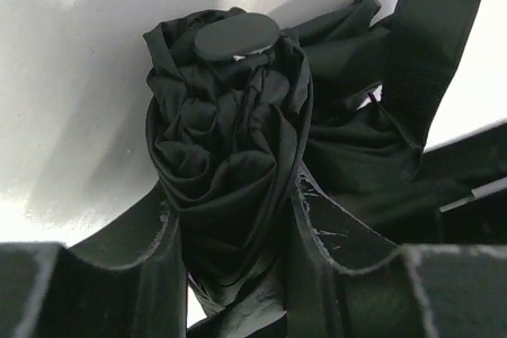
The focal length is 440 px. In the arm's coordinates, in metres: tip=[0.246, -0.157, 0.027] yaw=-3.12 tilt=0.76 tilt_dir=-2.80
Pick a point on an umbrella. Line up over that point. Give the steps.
Umbrella: pixel (227, 134)
Spot straight below the gripper: (197, 132)
Gap right in the picture ≈ -0.018 m, ignoring height (the point only appears right of the landing spot because of the viewpoint)
Gap up in the picture ≈ 0.035 m
Picture right, in the arm's axes = (cos(yaw), sin(yaw)) = (cos(-3.12), sin(-3.12)) = (-1.000, -0.022)
Picture up, in the arm's axes = (-sin(yaw), cos(yaw)) = (0.022, -1.000)
Move = gap right × picture right + gap up × picture up = -0.018 × (-1.000, -0.022) + 0.035 × (0.022, -1.000) = (0.019, -0.035) m
Target = tip + move = (0.246, -0.157) + (0.019, -0.035) = (0.265, -0.192) m
Distance to move = √(0.019² + (-0.035)²) = 0.040 m
Already lined up (within 0.02 m)? 0.040 ≥ 0.02, so no
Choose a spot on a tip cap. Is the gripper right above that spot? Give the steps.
Tip cap: pixel (236, 35)
Spot straight below the gripper: (197, 132)
Gap right in the picture ≈ -0.004 m
Gap up in the picture ≈ 0.052 m
Picture right, in the arm's axes = (cos(yaw), sin(yaw)) = (cos(-3.12), sin(-3.12)) = (-1.000, -0.022)
Picture up, in the arm's axes = (-sin(yaw), cos(yaw)) = (0.022, -1.000)
Move = gap right × picture right + gap up × picture up = -0.004 × (-1.000, -0.022) + 0.052 × (0.022, -1.000) = (0.005, -0.052) m
Target = tip + move = (0.246, -0.157) + (0.005, -0.052) = (0.251, -0.209) m
Distance to move = √(0.005² + (-0.052)²) = 0.052 m
Lined up (within 0.02 m)? 0.052 ≥ 0.02, so no
